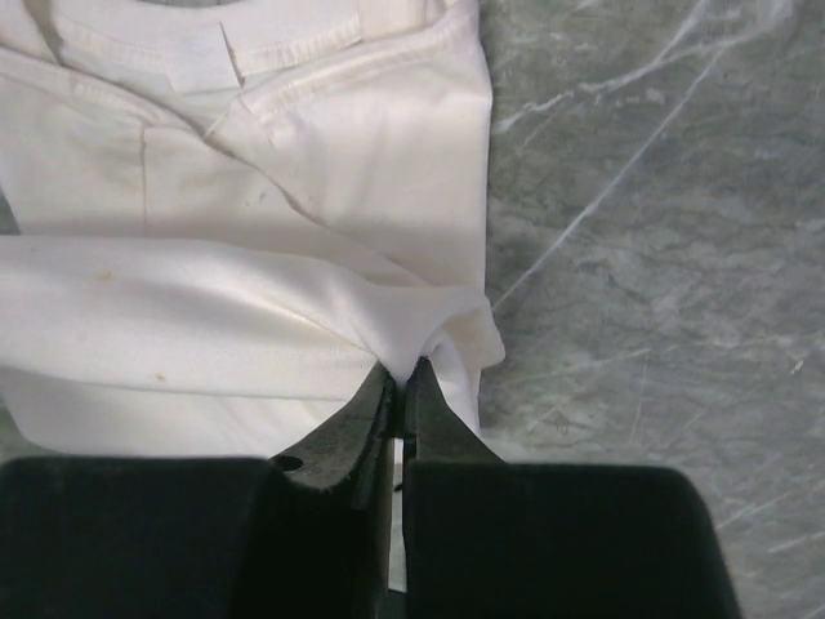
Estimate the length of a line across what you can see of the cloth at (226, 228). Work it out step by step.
True size ~ 24.6 cm
Edge pixels: (21, 228), (484, 228)
Size in pixels = 484 - 21 = 463 px
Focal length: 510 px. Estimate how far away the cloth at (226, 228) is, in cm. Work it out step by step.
Depth = focal length * true size / size in pixels = 510 * 24.6 / 463 = 27.1 cm
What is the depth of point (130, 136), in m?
0.247
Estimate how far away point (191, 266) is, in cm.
17.1
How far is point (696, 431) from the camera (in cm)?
30.7
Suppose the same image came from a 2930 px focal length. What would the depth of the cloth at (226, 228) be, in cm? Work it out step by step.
Depth = focal length * true size / size in pixels = 2930 * 24.6 / 463 = 155.7 cm
